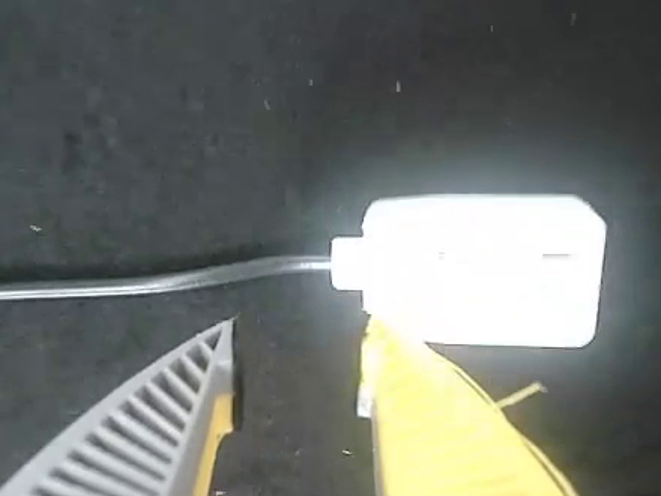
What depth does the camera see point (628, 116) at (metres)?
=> The camera is 0.159 meters from point (628, 116).
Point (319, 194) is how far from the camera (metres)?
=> Roughly 0.161 meters from the viewpoint.
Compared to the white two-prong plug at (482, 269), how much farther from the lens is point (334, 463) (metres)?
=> Approximately 0.032 meters.
